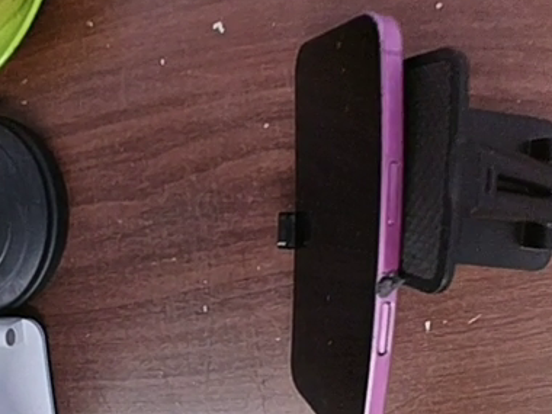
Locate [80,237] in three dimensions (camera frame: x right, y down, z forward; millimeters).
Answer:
(-99, 15, 237)

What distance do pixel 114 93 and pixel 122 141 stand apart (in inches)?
1.00

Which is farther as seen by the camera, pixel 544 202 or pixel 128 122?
pixel 128 122

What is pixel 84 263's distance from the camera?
237 millimetres

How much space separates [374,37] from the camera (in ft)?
0.448

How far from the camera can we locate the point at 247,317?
22.9 centimetres

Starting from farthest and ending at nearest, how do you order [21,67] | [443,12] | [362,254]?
1. [21,67]
2. [443,12]
3. [362,254]

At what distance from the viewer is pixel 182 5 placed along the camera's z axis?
230 millimetres

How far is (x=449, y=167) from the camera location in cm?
12.7

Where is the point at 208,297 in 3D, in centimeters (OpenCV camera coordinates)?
(-3.2, 4.3, 23.1)

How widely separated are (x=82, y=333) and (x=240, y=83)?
0.494 feet

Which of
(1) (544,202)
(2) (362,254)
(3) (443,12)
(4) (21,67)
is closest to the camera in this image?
(2) (362,254)

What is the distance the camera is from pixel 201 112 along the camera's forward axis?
0.230 m

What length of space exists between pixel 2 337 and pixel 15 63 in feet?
0.491

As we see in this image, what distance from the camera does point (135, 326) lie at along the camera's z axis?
235mm

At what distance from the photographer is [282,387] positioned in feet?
0.750

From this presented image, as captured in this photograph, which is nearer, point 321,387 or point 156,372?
point 321,387

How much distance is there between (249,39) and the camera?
22.7 centimetres

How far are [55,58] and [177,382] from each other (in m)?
0.182

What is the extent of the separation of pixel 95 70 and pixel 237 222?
10.7 cm

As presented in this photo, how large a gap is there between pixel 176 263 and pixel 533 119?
18.2cm

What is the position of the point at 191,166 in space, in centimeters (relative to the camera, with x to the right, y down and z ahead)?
(-4.0, -1.9, 23.1)

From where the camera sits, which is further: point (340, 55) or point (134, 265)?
point (134, 265)
